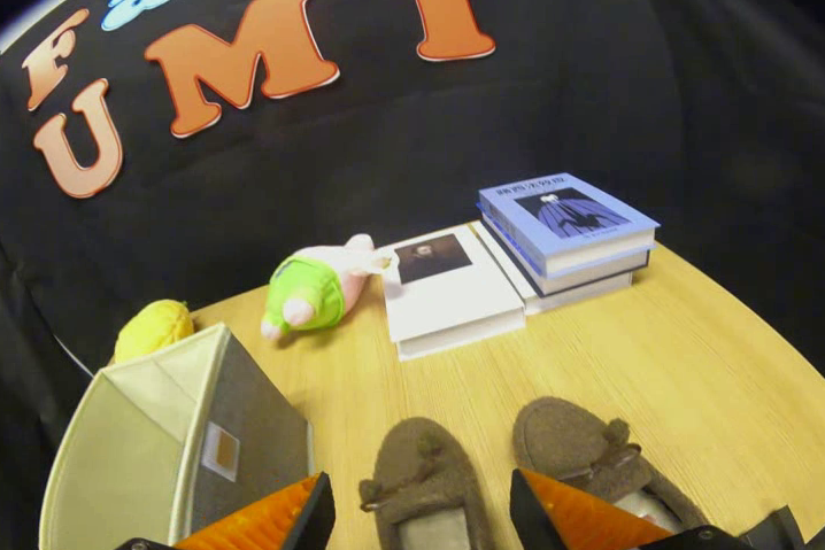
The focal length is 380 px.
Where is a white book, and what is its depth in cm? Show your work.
Pixel: (450, 297)
Endpoints: (386, 306), (501, 272)
Apparent span = sqrt((501 - 386)^2 + (306 - 272)^2) = 120 px
True span: about 15.7 cm
Distance = focal length * true span / apparent span = 380 * 15.7 / 120 = 49.7 cm
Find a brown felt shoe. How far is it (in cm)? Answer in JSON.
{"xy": [421, 493], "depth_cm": 21.8}
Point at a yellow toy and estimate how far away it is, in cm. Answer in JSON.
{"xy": [160, 326], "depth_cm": 54.5}
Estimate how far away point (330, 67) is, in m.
0.527
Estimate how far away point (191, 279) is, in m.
0.756
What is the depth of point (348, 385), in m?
0.425
